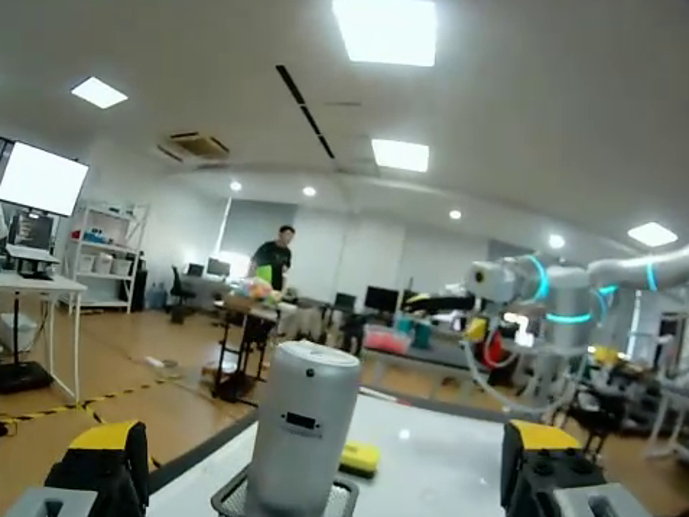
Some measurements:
How far into the scene is the probe at x=306, y=420, counting from the camera? Answer: About 0.13 m
From where this photo was taken, how far away is pixel x=464, y=197? Answer: About 3.93 m
Determine the distance from pixel x=341, y=299 to the probe at x=306, y=420. Answer: About 4.93 m
